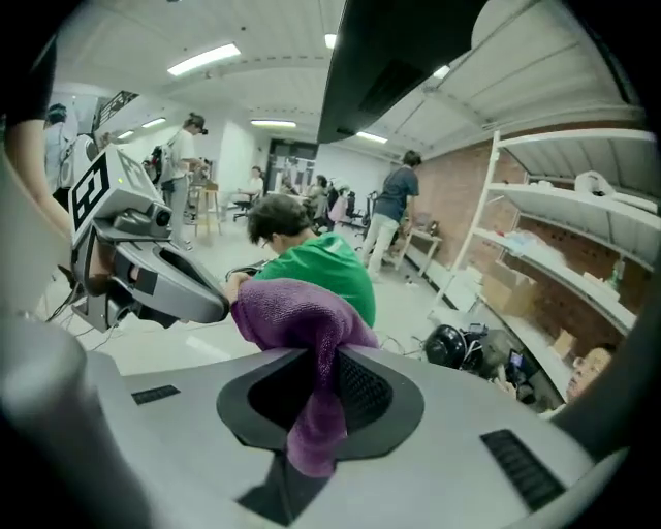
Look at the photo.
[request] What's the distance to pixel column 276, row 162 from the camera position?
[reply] 401.3 cm.
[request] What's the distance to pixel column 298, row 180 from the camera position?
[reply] 419.6 cm.
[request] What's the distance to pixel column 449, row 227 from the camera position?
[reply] 209.3 cm.
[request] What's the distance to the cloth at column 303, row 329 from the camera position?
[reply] 10.0 cm.
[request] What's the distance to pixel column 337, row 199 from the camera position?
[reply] 247.1 cm.
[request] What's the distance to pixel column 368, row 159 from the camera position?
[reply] 400.7 cm.
